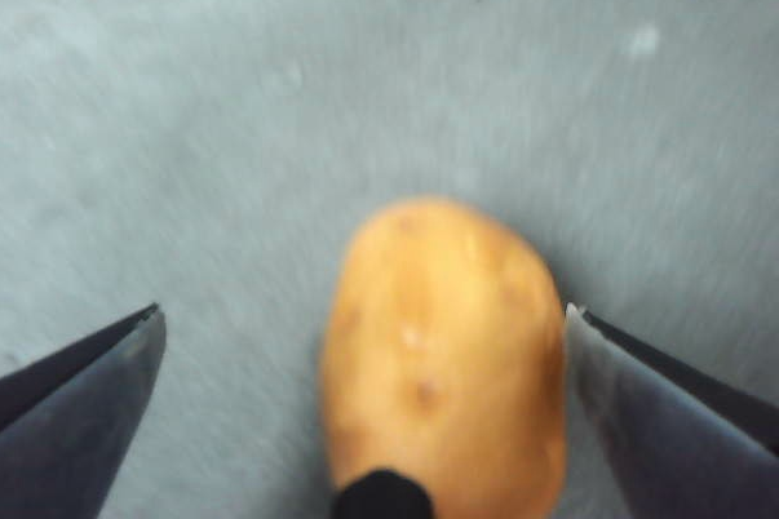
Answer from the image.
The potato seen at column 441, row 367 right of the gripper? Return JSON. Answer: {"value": true}
